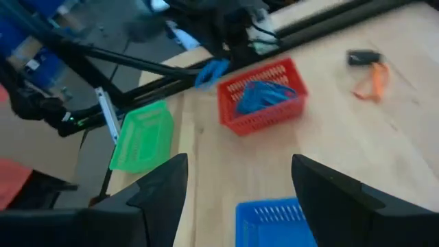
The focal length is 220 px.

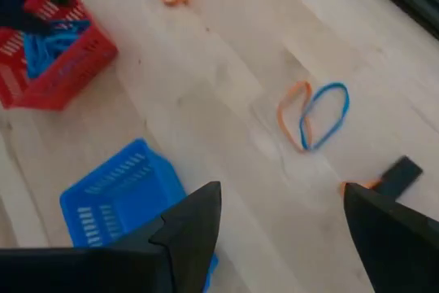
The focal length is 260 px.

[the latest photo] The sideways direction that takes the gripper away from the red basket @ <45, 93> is right.
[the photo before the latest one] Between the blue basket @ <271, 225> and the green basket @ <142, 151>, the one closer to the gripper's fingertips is the blue basket.
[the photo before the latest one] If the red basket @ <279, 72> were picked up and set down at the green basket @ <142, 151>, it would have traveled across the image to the left.
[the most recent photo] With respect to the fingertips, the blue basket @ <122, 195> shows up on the left side of the frame.
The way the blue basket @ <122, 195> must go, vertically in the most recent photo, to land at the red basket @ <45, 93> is up.
